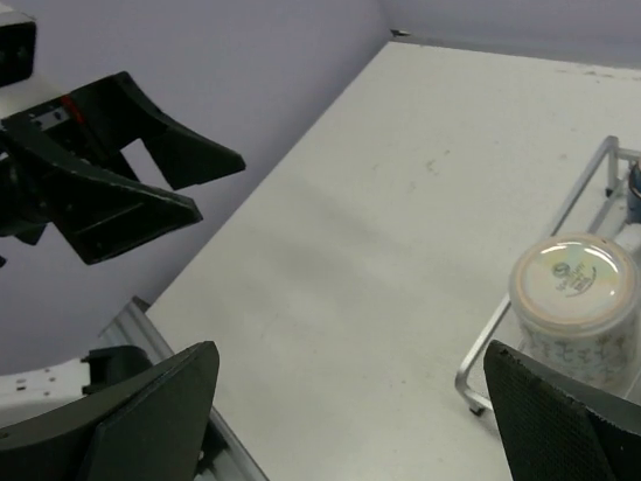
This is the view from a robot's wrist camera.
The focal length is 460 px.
If I rotate the picture 90 degrees clockwise, is the gripper below or above the floral whitish cup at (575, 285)? above
If the photo were rotated 180 degrees, which side would the floral whitish cup end up on, left or right? left
